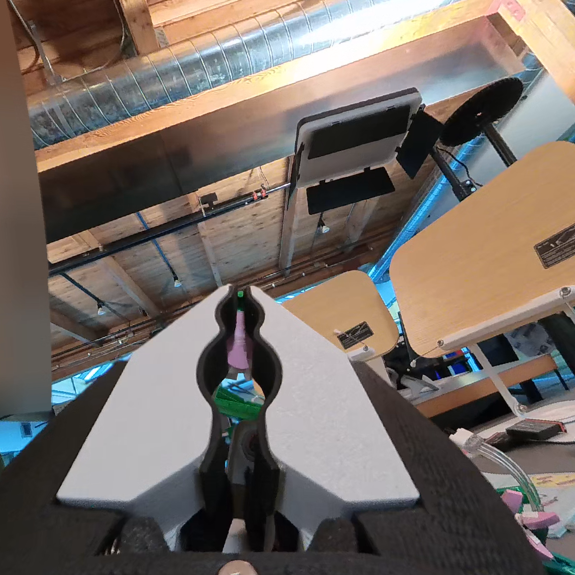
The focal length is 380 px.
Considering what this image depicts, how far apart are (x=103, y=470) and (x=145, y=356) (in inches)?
1.34

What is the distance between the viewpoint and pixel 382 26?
94.23 inches

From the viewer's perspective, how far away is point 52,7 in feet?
7.241

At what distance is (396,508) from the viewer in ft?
0.206

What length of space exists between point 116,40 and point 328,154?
238.0cm

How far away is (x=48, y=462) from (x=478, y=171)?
5.601 meters

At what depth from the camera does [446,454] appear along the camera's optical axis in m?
0.074

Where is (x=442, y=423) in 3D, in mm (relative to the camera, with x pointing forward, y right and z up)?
(771, 299, -276)

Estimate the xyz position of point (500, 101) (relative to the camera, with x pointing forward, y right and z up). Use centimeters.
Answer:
(218.0, 104.8, 92.0)

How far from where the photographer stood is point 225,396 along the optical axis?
1345 mm

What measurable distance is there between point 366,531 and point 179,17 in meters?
3.206

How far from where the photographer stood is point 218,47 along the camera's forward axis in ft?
6.877

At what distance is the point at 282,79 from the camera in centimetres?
265.1

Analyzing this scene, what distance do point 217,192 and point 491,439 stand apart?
4.060 metres

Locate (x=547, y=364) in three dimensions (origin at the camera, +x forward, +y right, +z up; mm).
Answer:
(805, 502, -161)

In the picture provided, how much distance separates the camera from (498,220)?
2.138ft

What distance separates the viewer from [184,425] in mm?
74
